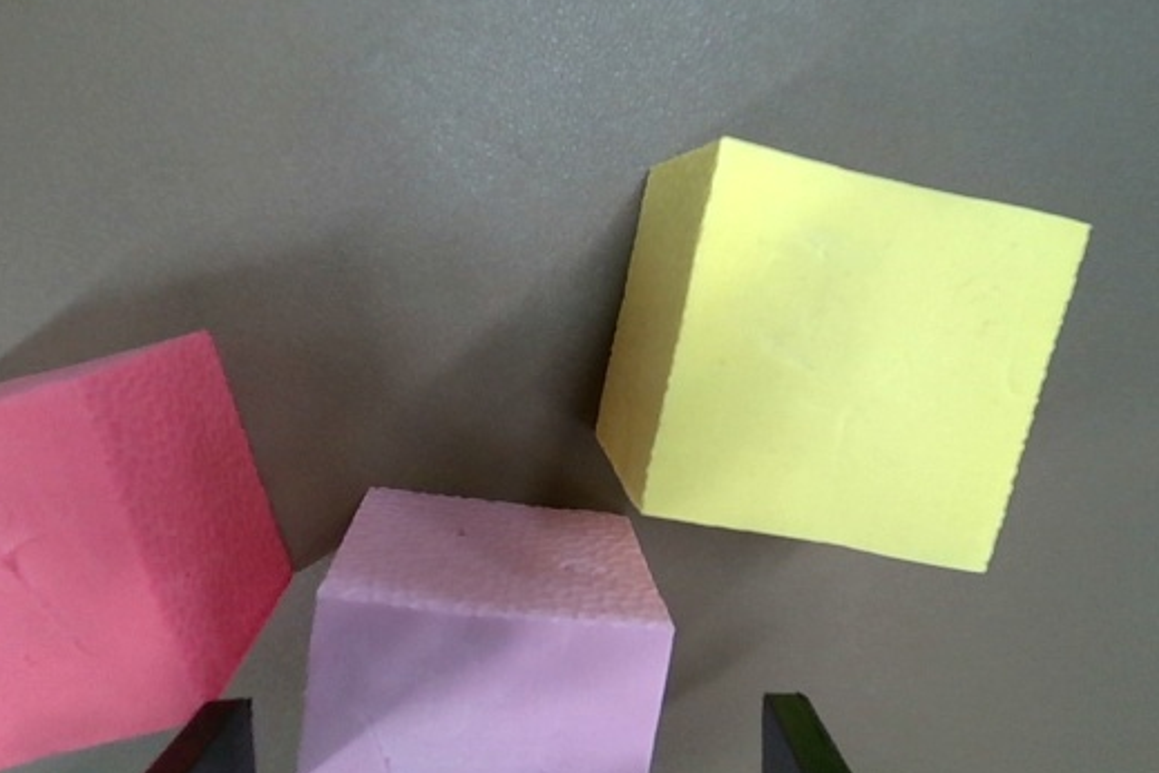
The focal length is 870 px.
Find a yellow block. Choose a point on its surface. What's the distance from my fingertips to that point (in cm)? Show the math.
Where the fingertips would meet: pixel (508, 711), depth ≈ 16.4 cm
Yellow block: pixel (843, 358), depth ≈ 13.8 cm
Forward = object depth - fingertip depth = 13.8 - 16.4 = -2.6 cm
Right of the fingertips ≈ 5.5 cm
Down from the fingertips ≈ -6.6 cm
Total distance = √(forward² + right² + down²) = √((-2.6)² + 5.5² + (-6.6)²) = 9.0 cm
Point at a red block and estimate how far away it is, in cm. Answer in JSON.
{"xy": [36, 570], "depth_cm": 13.6}
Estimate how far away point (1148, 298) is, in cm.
20.0
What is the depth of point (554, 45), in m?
0.18
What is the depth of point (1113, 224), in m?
0.20
